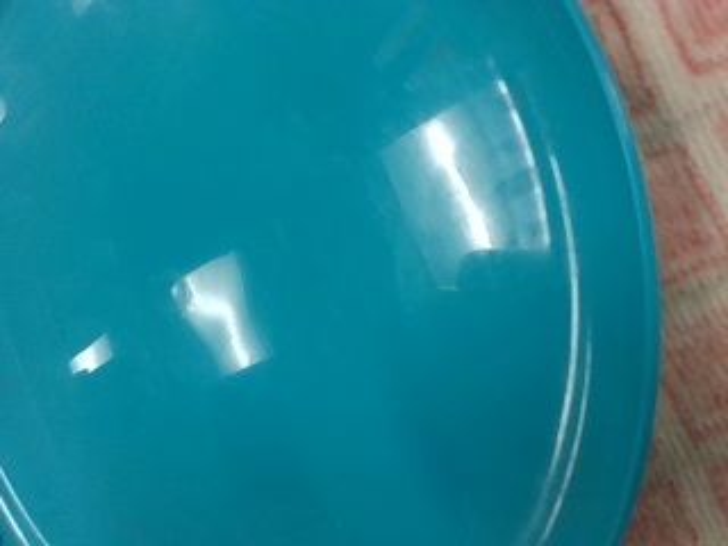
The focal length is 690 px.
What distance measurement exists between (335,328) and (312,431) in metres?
0.02

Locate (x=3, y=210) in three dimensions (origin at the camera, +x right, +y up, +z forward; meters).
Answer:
(-0.083, 0.014, 0.156)

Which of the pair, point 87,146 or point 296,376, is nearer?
point 296,376

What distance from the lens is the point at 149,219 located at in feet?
0.45

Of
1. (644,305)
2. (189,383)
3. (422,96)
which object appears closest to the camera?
(644,305)

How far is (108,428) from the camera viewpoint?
14.6cm

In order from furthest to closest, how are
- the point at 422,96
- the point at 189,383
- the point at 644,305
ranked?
the point at 189,383 → the point at 422,96 → the point at 644,305

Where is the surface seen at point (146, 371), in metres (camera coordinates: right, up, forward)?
(-0.045, -0.020, 0.139)

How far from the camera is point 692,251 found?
0.09 metres

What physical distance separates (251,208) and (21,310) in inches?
2.67

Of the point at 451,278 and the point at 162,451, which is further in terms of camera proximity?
the point at 162,451

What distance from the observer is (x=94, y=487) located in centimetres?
14.9

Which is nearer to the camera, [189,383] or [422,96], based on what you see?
[422,96]

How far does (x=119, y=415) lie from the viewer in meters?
0.14

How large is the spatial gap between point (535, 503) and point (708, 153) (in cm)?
5.4

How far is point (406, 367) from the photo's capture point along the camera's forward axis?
112 millimetres

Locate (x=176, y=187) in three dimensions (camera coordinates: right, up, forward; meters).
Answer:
(-0.038, 0.016, 0.132)

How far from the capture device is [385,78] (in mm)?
109

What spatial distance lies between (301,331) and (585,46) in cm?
6.4

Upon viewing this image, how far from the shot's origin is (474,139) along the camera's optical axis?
10.3 cm

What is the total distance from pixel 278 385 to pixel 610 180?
0.07 metres

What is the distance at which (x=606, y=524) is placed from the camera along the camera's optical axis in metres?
0.09

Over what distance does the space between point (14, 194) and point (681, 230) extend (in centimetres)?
13.5
